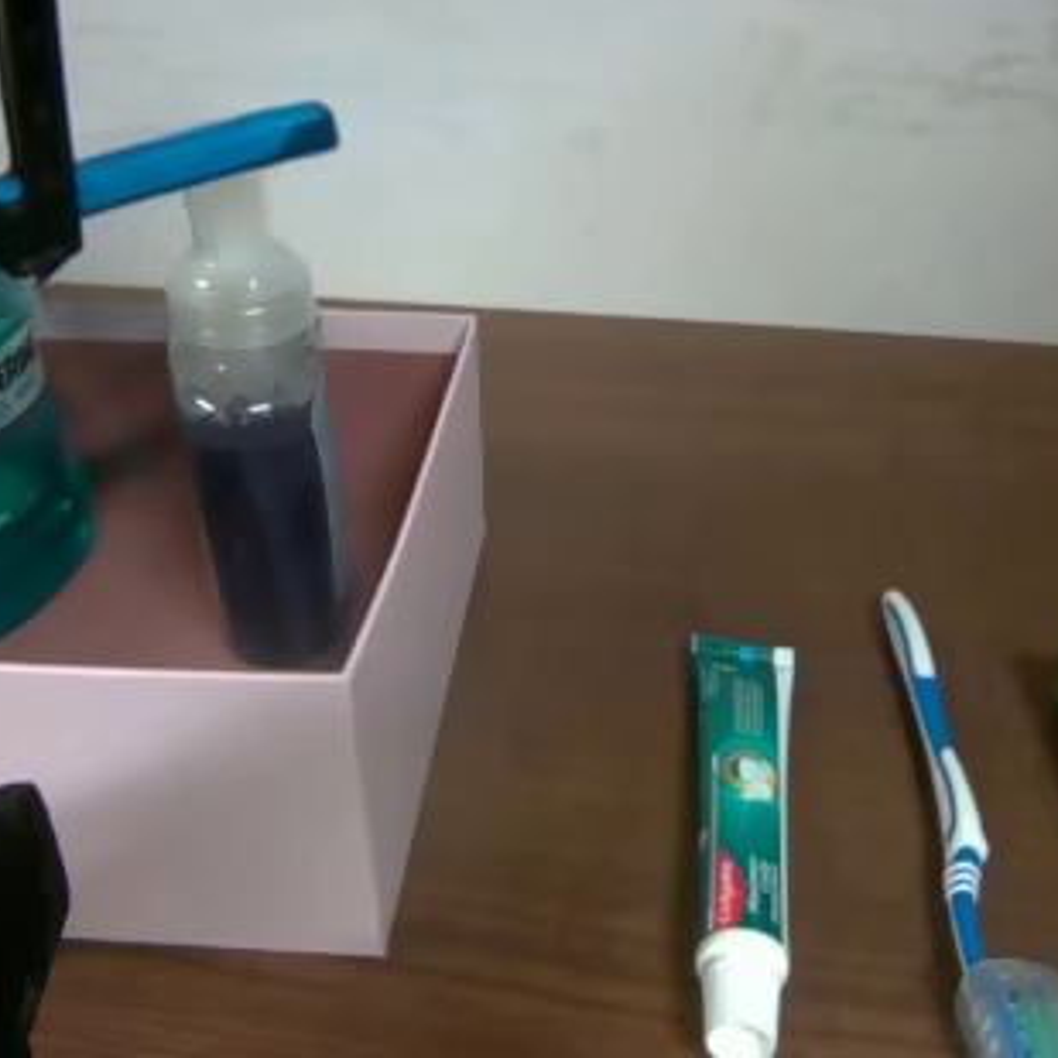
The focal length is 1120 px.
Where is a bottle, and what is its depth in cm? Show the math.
Position in the image: (241, 285)
Edge pixels: (186, 431), (325, 413)
Apparent size = √((325 - 186)² + (431 - 413)²) = 140 px
Real size ≈ 4.0 cm
Distance = focal length · real size / apparent size = 1120 · 4.0 / 140 = 32.0 cm
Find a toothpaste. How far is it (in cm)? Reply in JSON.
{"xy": [744, 676], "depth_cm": 35.1}
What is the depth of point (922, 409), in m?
0.544
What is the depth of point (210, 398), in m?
0.319
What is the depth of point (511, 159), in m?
0.600
